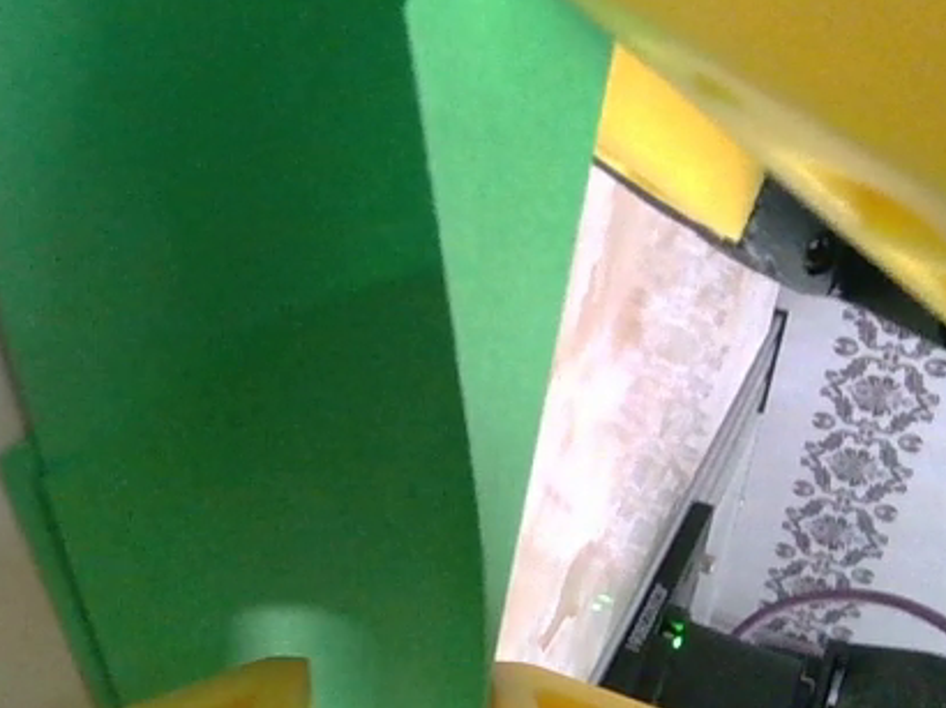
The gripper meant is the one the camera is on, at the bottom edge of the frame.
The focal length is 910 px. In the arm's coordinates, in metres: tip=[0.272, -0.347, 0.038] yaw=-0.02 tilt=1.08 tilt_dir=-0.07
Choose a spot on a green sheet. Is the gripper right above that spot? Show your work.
Green sheet: pixel (243, 344)
Going straight down, the gripper lands at: (396, 705)
Gap right in the picture ≈ -0.012 m
Gap up in the picture ≈ 0.046 m
Picture right, in the arm's axes = (cos(yaw), sin(yaw)) = (cos(-0.02), sin(-0.02)) = (1.000, -0.020)
Picture up, in the arm's axes = (-sin(yaw), cos(yaw)) = (0.020, 1.000)
Move = gap right × picture right + gap up × picture up = -0.012 × (1.000, -0.020) + 0.046 × (0.020, 1.000) = (-0.011, 0.046) m
New position = tip + move = (0.272, -0.347) + (-0.011, 0.046) = (0.261, -0.301) m
Distance to move = √((-0.011)² + 0.046²) = 0.047 m
Lined up (within 0.02 m)? 0.047 ≥ 0.02, so no
